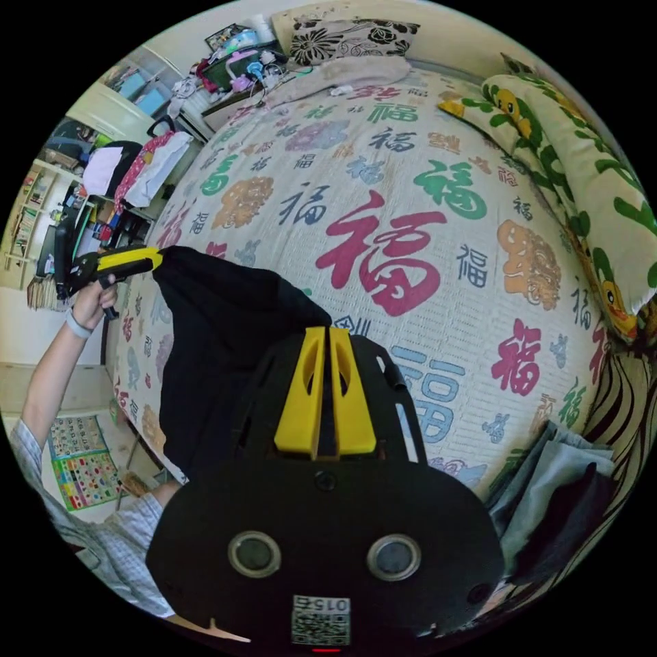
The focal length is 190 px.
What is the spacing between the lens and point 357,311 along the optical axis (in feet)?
0.957

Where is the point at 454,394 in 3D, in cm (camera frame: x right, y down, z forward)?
(18.9, 9.4, 25.1)

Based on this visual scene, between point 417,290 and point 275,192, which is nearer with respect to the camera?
point 417,290

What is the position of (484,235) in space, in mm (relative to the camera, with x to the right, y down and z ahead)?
(274, -174, 249)

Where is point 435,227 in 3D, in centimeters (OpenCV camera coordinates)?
(17.8, -17.9, 27.0)

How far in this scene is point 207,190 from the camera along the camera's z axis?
427 millimetres

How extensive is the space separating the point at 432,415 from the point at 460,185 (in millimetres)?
430

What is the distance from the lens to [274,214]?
0.346 meters

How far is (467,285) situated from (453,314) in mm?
56

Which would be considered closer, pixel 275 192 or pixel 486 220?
pixel 486 220

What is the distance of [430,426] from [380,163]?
50.0 centimetres

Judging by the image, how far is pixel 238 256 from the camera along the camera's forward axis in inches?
14.18

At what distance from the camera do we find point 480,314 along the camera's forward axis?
0.249 metres

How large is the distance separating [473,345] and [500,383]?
86 millimetres

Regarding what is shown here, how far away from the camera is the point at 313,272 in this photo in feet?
1.028

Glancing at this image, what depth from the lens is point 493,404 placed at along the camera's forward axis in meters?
0.233

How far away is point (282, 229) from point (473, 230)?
0.357m

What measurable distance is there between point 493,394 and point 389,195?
0.388m

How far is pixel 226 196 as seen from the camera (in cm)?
39.8

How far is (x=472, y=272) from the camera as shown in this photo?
0.833ft

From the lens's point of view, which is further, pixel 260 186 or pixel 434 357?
pixel 260 186
